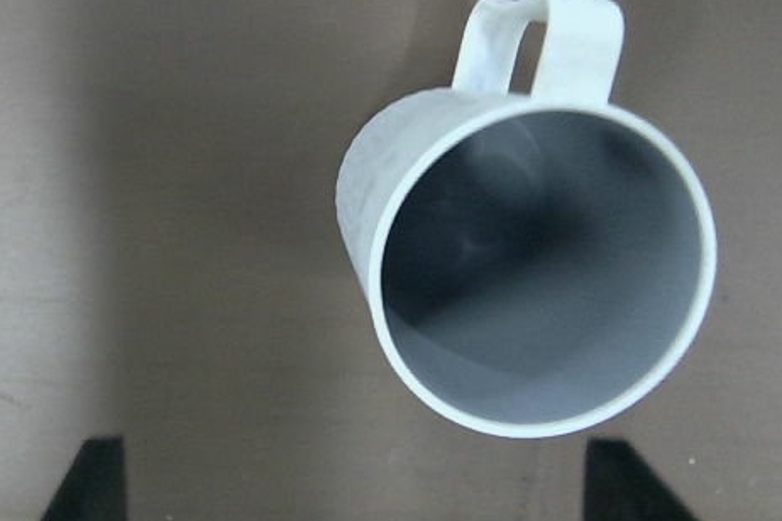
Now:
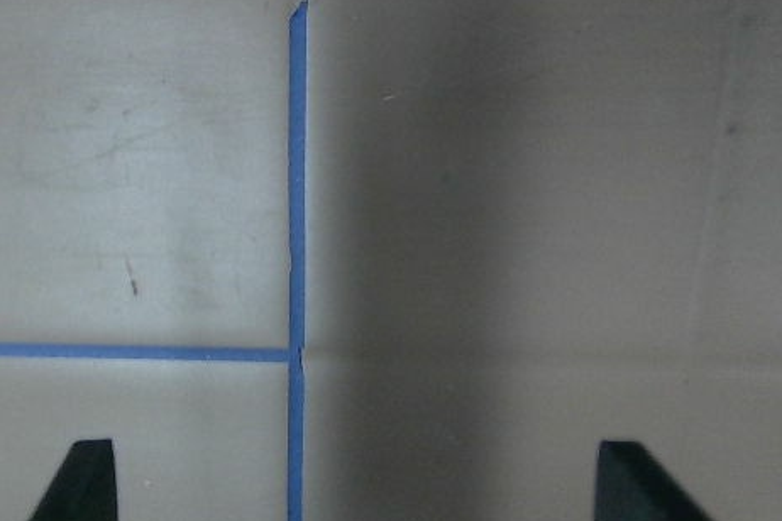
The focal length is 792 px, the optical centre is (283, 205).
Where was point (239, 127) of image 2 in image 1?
out of view
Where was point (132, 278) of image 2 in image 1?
out of view
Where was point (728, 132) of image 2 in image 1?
out of view
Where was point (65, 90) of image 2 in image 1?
out of view
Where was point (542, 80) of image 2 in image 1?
out of view
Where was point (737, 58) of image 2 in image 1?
out of view
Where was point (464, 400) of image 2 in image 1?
out of view
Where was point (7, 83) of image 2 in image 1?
out of view
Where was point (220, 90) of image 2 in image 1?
out of view
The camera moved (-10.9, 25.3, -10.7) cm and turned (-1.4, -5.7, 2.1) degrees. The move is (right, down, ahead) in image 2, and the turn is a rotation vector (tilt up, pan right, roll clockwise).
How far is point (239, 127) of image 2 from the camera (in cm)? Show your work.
In image 1: out of view, so can't triangulate
Estimated depth ≈ 45.4 cm
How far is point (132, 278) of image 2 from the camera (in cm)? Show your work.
In image 1: out of view, so can't triangulate
Estimated depth ≈ 48.1 cm
